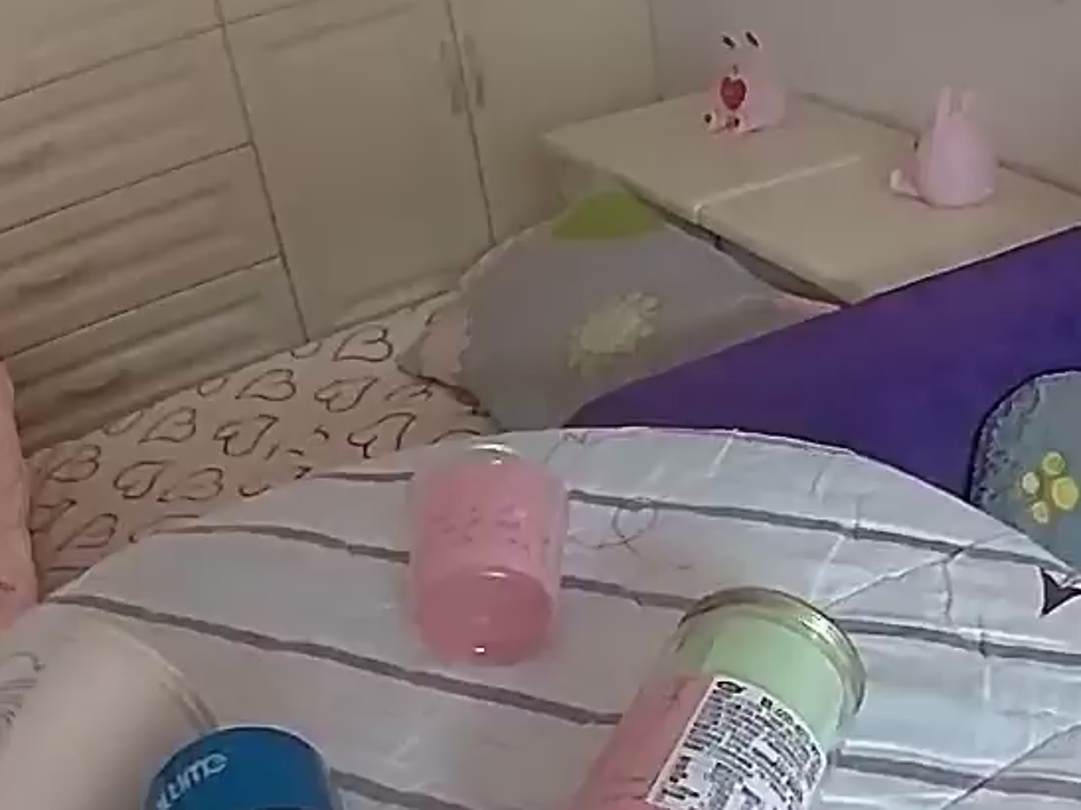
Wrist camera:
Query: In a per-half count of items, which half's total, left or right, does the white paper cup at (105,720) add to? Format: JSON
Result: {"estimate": "left"}
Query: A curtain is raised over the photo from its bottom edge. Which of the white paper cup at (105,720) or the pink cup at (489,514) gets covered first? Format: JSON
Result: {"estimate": "the white paper cup"}
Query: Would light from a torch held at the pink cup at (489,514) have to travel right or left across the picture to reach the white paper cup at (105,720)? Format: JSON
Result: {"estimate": "left"}
